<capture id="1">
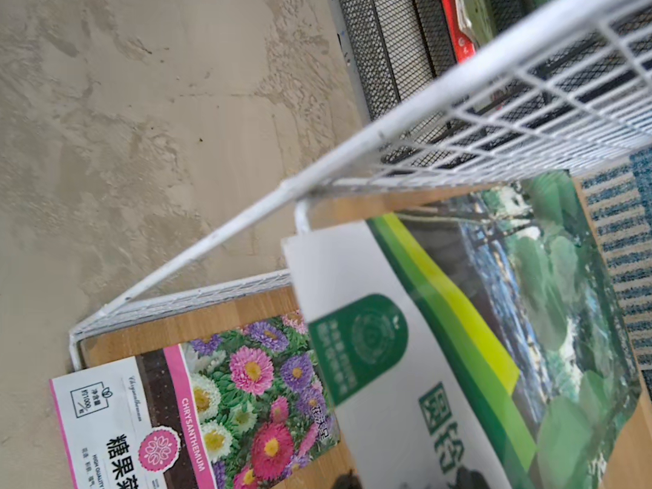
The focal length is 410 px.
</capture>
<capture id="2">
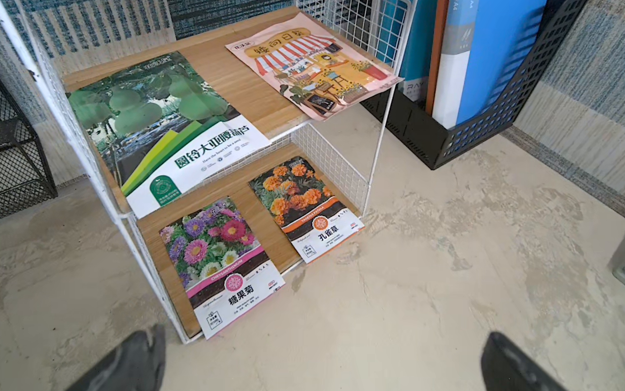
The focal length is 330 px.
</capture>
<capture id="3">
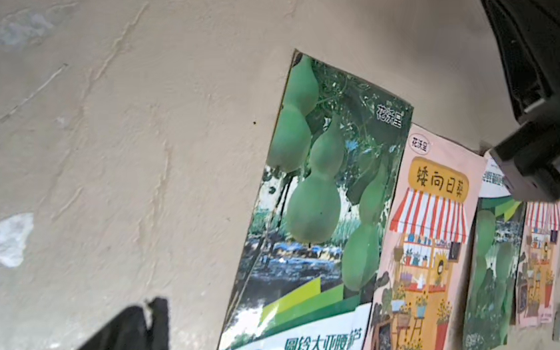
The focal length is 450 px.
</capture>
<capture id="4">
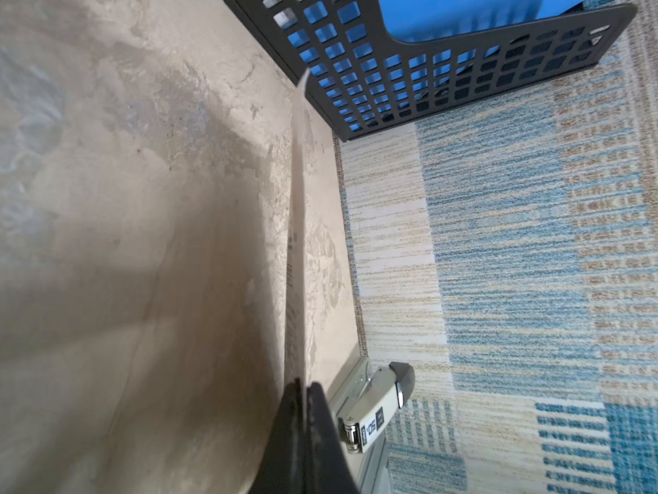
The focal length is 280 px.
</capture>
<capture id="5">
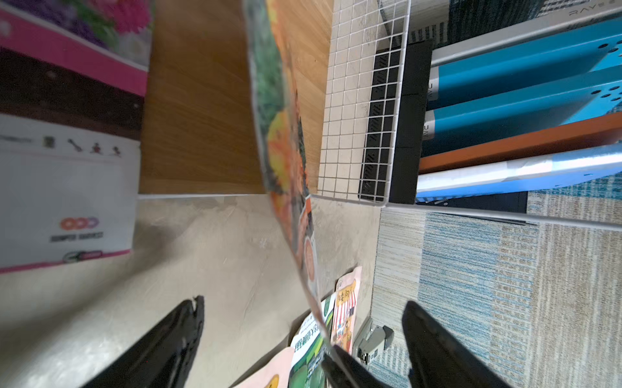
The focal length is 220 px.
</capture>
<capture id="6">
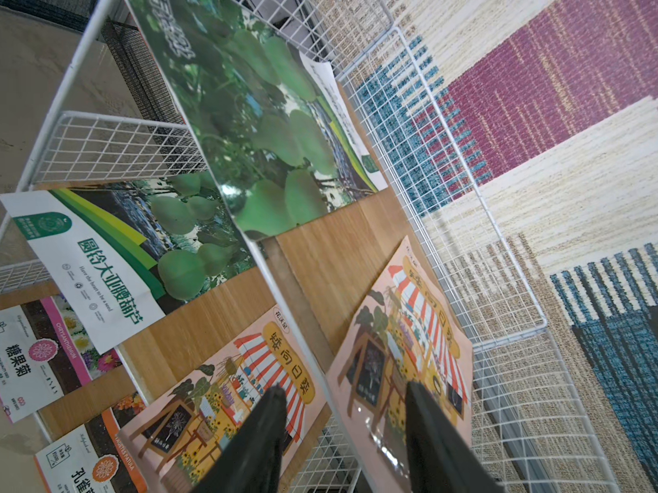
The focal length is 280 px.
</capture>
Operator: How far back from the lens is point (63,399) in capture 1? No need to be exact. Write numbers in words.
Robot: twenty-six centimetres
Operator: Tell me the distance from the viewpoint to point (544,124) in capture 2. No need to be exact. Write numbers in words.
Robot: sixty-eight centimetres
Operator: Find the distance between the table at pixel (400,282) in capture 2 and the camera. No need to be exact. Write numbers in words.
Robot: forty-nine centimetres
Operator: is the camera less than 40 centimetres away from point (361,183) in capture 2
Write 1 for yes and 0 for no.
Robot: 0
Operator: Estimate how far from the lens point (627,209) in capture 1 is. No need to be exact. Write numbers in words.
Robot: thirty-three centimetres
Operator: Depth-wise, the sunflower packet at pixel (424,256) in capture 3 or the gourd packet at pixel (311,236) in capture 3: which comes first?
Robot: the gourd packet
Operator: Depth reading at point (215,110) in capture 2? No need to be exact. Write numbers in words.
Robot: thirty centimetres
